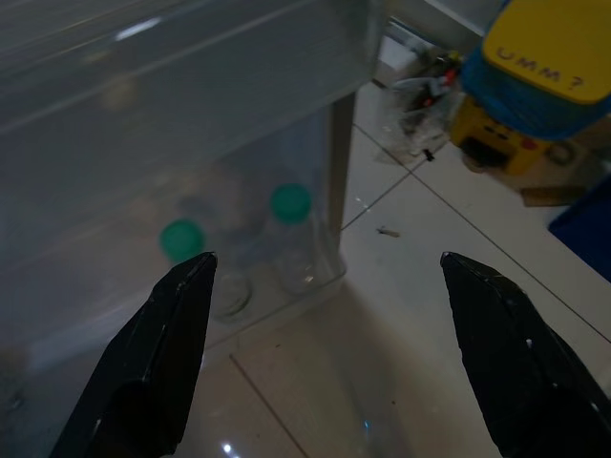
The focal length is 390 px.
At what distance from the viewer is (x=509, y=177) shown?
35.59 inches

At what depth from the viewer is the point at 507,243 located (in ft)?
2.77

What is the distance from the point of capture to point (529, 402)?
7.0cm

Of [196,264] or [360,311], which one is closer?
[196,264]

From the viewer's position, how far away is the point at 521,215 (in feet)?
2.85

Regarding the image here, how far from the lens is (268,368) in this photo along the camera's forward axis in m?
0.75

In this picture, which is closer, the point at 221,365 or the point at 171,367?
the point at 171,367

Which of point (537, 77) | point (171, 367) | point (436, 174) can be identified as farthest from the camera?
point (436, 174)

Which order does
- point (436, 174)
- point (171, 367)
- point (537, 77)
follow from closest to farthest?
point (171, 367)
point (537, 77)
point (436, 174)

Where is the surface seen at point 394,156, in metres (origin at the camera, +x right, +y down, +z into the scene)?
(0.209, -0.172, 0.930)

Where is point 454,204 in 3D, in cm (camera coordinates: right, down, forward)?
(33.5, -5.2, 88.0)

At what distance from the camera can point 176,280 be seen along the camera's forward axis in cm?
8.7

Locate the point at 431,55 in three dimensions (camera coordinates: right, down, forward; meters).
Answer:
(0.307, -0.426, 0.954)

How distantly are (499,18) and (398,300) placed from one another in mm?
567

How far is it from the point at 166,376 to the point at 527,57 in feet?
2.62

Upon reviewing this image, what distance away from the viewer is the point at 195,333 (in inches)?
3.55

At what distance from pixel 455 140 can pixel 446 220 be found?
212 mm

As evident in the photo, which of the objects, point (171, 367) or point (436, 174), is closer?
point (171, 367)

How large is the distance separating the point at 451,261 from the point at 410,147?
0.87 meters

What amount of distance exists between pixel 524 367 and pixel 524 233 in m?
0.90

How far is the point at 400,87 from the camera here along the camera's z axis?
0.95 m

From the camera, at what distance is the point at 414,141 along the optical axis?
936 millimetres

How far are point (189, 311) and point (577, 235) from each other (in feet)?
3.20
